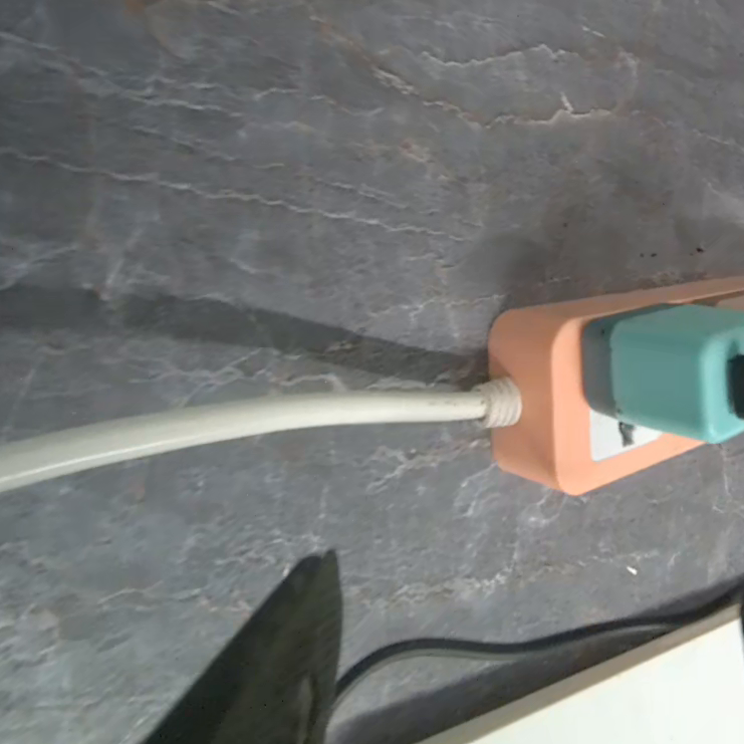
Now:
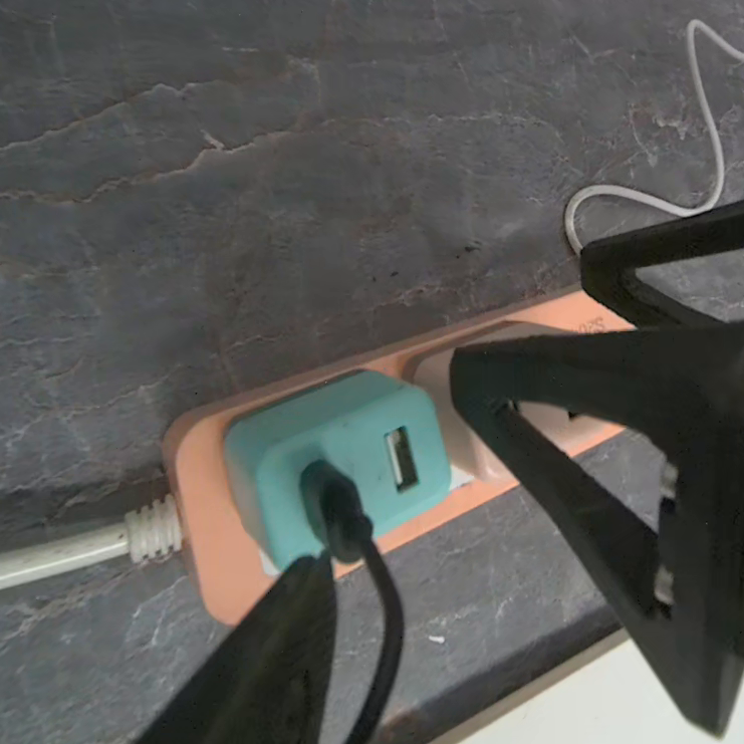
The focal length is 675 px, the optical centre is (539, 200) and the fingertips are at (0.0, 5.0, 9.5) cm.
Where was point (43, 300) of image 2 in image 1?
[449, 201]
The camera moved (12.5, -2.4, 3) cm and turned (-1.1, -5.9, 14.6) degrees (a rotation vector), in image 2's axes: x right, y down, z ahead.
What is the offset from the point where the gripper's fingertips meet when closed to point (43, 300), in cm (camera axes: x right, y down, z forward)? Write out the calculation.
Match in image 1: (449, 201)
Lens distortion: small
Corrected for the turn = (449, 201) rotated by (1.1, 5.9, -14.6) degrees = (520, 202)
Parallax in x = 520 - 43 = 477 px
Pixels from centre = 520 - 539 = -19 px
Depth = (focal length · move right - pixels from centre · move ahead) / parallax = (675 · 12.5 - (-19) · 3) / 477 = (8437.5 - (-57)) / 477 = 8494.5 / 477 = 17.8 cm
Right of the camera = (x - centre x) · depth / focal length = (43 - 539) · 17.8 / 675 = -13.1 cm
Down from the camera = (y - centre y) · depth / focal length = (300 - 200) · 17.8 / 675 = 2.6 cm
From the fingertips = (right, down, depth) - fingertips = (-13.1, 2.6, 17.8) - (0.0, 5.0, 9.5) = (-13.1, -2.4, 8.3) cm
If I closed now, would that point be between the fingertips? no
